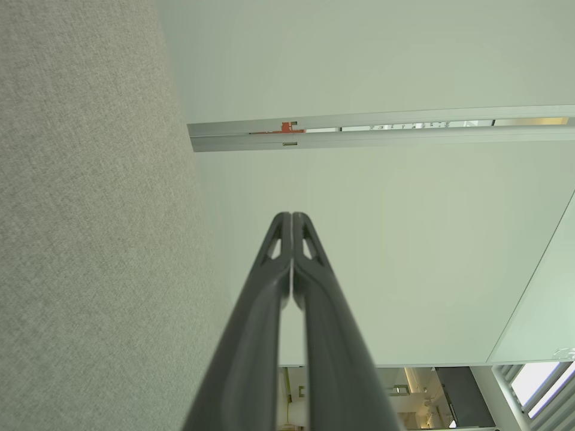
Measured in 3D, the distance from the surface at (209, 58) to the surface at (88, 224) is 54 cm.
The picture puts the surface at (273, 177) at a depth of 75 cm.
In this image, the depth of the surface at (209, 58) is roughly 60 cm.
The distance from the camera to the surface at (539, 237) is 85 cm.
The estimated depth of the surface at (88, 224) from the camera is 19 cm.
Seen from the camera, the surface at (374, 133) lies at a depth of 69 cm.
